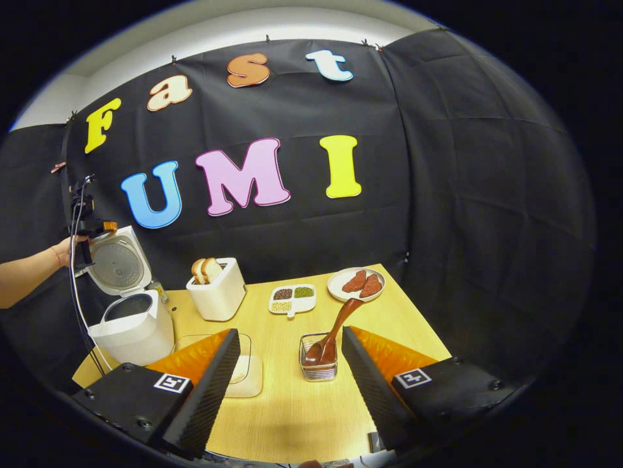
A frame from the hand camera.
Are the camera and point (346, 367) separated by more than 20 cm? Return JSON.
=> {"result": true}
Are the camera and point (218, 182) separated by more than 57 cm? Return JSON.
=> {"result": true}
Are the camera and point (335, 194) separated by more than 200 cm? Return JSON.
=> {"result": false}
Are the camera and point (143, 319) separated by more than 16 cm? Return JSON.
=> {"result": true}
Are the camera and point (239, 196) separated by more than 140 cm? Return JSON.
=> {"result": false}
